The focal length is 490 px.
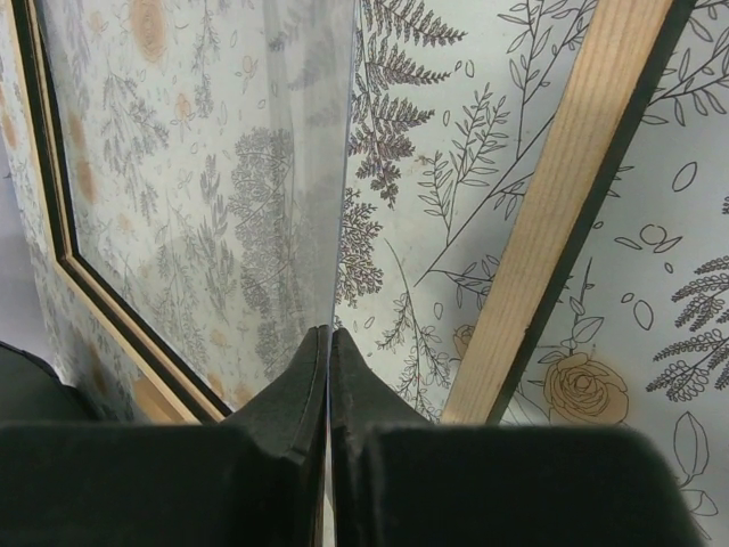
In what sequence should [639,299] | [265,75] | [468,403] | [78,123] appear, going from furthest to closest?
[78,123], [265,75], [468,403], [639,299]

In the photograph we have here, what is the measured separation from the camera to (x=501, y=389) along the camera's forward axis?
161 millimetres

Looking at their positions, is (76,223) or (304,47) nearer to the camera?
(304,47)

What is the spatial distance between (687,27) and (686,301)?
6.8 centimetres

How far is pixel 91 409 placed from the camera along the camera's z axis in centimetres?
58.8

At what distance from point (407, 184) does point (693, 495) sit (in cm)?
13.3

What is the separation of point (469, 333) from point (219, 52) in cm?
17.5

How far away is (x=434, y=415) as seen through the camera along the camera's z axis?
210 millimetres

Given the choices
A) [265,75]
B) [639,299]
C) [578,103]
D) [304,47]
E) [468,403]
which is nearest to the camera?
[578,103]

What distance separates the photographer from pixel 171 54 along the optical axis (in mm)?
260

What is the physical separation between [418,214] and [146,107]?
0.205 meters

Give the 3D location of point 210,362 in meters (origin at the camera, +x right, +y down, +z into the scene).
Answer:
(-0.108, 0.063, 0.337)

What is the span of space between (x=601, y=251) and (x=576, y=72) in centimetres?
5.3

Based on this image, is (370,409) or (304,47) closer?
(370,409)

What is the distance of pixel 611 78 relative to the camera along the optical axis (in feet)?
0.376

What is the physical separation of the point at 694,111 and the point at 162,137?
268mm

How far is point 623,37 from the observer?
4.37 inches

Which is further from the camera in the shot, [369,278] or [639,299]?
[369,278]

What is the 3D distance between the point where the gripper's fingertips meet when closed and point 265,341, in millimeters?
141

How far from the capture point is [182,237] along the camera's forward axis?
31.2 cm

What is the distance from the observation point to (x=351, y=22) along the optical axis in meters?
0.180

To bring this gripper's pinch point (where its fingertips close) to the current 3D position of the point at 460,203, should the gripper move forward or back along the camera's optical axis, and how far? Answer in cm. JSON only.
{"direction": "forward", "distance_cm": 2.4}

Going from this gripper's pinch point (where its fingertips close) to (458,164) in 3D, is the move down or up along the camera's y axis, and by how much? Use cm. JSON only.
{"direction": "up", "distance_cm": 5.7}

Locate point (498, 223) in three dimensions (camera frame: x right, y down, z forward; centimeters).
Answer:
(4.4, -1.6, 16.6)

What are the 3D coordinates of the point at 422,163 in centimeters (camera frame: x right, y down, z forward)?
(2.0, -3.9, 17.8)

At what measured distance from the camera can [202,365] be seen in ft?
1.143

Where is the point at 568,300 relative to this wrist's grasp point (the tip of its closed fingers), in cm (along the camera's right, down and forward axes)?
(7.4, -1.2, 0.9)
